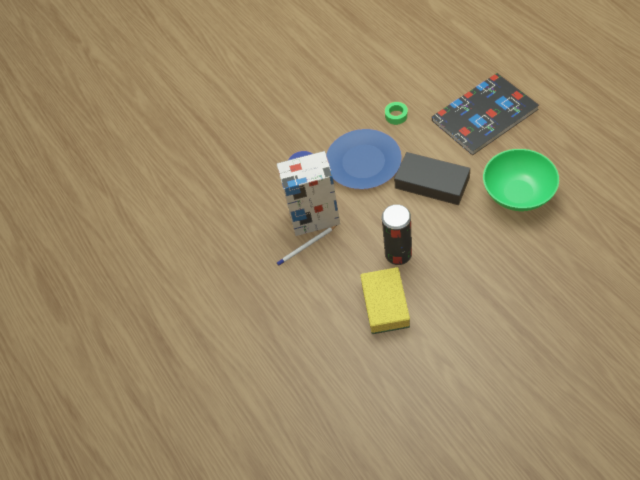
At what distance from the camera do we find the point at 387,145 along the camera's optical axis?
5.463ft

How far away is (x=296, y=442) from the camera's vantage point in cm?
134.8

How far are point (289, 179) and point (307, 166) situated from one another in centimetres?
4.3

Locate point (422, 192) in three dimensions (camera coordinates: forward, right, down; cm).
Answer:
(158.7, 20.7, -9.6)

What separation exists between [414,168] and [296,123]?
0.307m

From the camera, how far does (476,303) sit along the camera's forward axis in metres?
1.452

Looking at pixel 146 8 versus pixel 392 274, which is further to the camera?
pixel 146 8

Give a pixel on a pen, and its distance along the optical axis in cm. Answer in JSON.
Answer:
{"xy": [305, 245], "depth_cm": 155.5}

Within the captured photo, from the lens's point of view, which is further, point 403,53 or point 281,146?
point 403,53

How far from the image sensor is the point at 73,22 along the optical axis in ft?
6.617

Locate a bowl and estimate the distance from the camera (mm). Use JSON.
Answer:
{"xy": [520, 179], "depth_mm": 1587}

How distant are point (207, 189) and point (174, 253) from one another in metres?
0.166

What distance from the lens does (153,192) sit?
1683mm

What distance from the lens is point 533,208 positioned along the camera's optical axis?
1.503m

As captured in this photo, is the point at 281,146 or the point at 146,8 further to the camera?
the point at 146,8

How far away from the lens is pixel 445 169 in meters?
1.584

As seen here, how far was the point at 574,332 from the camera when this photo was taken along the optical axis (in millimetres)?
1399

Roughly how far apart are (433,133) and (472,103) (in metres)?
0.110

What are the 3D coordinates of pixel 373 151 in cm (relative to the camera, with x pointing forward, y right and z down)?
(167.0, 11.4, -18.8)
